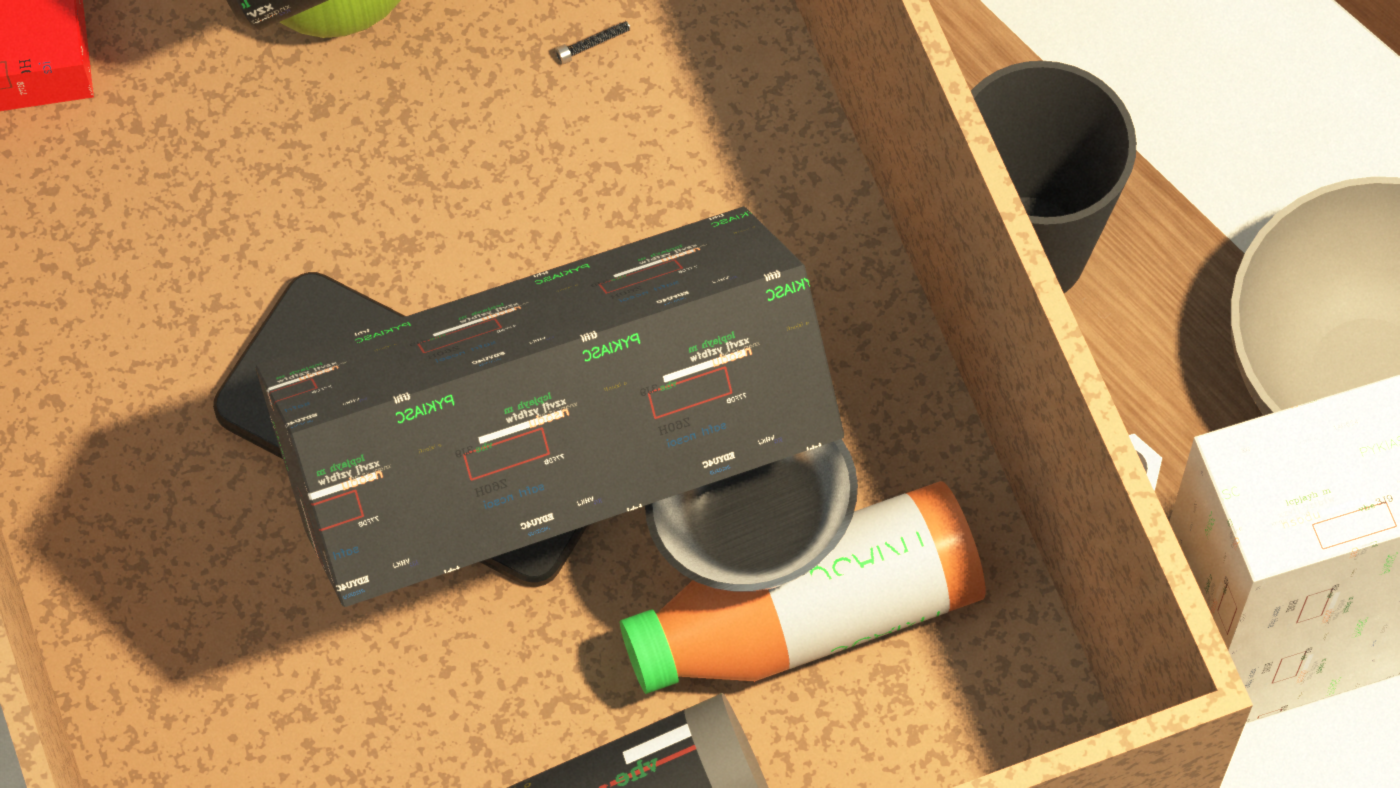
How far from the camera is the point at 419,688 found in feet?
4.74

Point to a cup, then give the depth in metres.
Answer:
[1060,153], 1.494 metres

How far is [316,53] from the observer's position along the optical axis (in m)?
1.56

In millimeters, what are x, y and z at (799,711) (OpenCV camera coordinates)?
(39, 123, 1439)

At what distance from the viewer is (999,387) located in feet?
4.71

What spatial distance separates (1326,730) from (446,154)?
0.43 m

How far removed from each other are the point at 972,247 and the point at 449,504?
22.4cm

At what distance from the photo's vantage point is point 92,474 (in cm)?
148.1

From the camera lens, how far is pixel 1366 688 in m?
1.45

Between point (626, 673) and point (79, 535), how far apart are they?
22.5 cm

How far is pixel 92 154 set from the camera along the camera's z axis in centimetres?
154.0

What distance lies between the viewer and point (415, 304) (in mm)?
1511

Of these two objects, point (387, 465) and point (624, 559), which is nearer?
point (387, 465)

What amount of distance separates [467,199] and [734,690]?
0.790ft

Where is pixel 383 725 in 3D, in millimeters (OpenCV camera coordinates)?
(-123, 129, 1438)

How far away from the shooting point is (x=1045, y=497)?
4.667 feet

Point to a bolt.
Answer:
[590, 42]

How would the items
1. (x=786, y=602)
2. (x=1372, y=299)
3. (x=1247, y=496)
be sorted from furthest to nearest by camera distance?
(x=1372, y=299) > (x=786, y=602) > (x=1247, y=496)

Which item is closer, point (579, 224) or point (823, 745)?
point (823, 745)
